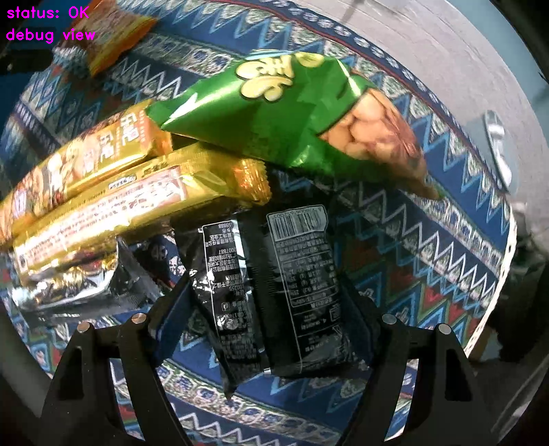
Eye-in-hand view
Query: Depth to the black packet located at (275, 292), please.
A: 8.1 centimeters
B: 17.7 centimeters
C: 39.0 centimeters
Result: A: 8.1 centimeters
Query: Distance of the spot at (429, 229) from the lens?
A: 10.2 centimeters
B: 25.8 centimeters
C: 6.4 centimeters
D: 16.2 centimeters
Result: A: 10.2 centimeters
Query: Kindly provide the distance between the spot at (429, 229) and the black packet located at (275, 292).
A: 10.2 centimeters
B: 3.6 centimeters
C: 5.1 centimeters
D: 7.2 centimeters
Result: A: 10.2 centimeters
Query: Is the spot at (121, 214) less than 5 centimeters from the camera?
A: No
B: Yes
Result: A: No
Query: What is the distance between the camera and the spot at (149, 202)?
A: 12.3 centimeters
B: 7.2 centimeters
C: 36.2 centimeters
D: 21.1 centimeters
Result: B: 7.2 centimeters
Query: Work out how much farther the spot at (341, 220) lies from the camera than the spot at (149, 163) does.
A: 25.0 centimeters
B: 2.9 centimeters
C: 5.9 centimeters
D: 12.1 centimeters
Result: B: 2.9 centimeters
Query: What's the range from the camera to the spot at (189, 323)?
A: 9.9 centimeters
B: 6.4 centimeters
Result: A: 9.9 centimeters
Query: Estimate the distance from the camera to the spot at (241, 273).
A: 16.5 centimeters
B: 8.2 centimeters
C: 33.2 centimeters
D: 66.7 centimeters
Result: B: 8.2 centimeters
